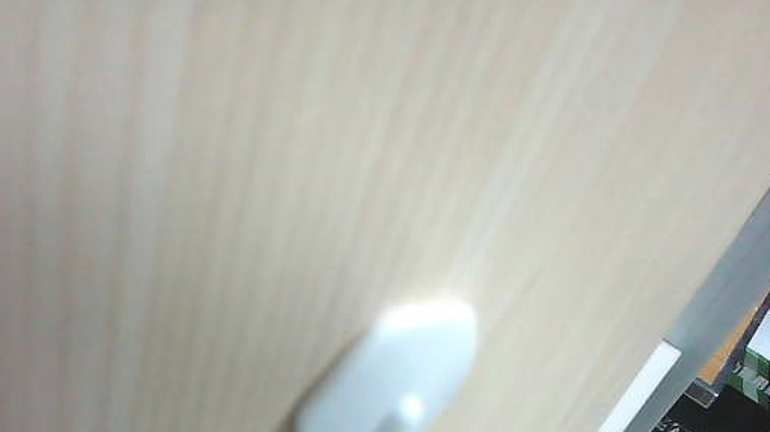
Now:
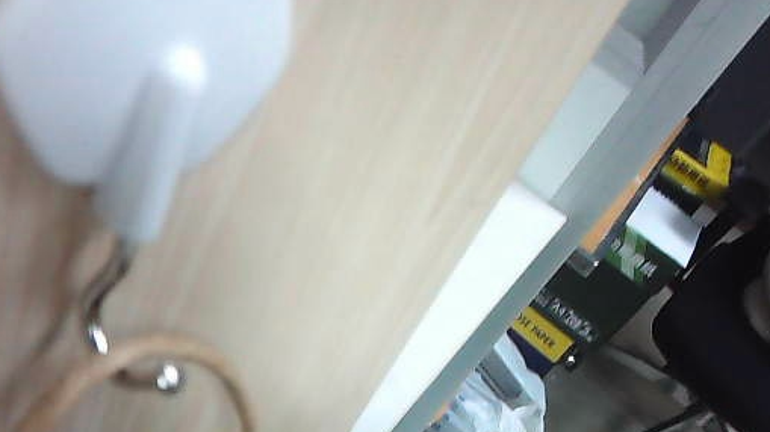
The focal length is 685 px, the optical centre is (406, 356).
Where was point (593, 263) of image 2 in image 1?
[713, 394]
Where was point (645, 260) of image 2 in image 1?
[769, 383]
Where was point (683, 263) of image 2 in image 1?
out of view
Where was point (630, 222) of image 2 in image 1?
[749, 346]
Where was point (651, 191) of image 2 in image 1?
[769, 313]
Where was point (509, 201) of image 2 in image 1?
hidden
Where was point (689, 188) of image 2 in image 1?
out of view
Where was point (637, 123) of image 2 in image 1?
[747, 261]
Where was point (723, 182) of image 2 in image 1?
out of view
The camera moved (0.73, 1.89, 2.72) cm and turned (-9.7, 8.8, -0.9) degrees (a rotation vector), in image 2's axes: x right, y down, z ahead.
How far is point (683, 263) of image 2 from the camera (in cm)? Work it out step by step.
In image 1: out of view, so can't triangulate
Estimated depth ~ 127.1 cm
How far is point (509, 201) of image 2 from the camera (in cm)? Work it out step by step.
In image 1: hidden, so can't triangulate
Estimated depth ~ 65.2 cm
